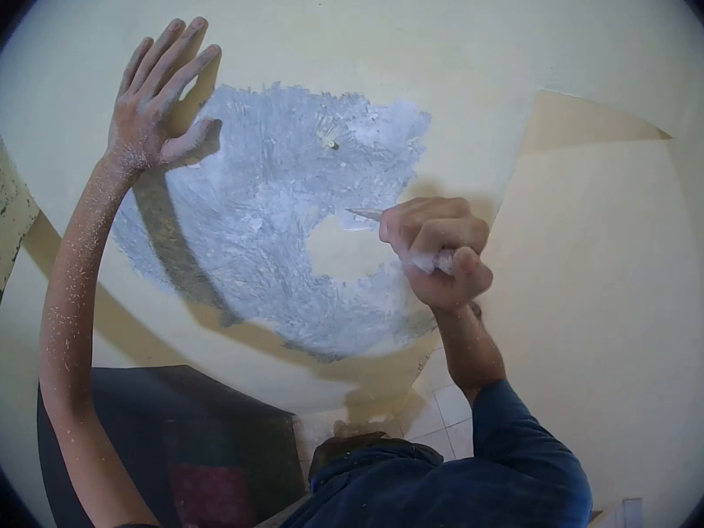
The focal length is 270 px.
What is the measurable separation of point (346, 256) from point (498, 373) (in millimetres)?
296

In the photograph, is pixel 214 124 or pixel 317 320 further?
pixel 317 320

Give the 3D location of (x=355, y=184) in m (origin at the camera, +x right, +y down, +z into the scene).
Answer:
(0.004, -0.100, 0.332)

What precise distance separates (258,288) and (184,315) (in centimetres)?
19.9

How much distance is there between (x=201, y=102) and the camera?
0.20 meters

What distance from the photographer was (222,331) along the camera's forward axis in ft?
1.87

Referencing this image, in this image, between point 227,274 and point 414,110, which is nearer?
point 414,110

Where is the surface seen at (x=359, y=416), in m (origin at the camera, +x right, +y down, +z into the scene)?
(0.046, 1.082, 1.710)

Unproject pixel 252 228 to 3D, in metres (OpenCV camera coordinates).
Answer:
(-0.138, -0.048, 0.355)

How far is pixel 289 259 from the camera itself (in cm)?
41.8

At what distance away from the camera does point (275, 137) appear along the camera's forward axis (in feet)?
0.85

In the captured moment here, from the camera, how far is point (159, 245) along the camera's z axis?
33.6 cm

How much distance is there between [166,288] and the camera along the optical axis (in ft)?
1.34

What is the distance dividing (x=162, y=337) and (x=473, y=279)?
2.297 feet

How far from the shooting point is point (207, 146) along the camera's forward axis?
0.24m

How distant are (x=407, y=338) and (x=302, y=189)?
63.4cm

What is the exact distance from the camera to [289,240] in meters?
0.39

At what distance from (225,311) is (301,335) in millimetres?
210

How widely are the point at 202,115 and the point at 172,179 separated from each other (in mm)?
93

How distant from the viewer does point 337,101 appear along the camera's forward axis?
0.791ft

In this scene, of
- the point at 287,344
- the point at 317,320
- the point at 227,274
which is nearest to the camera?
the point at 227,274

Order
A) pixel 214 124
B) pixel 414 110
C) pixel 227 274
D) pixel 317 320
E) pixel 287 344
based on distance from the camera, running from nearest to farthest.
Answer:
1. pixel 214 124
2. pixel 414 110
3. pixel 227 274
4. pixel 317 320
5. pixel 287 344
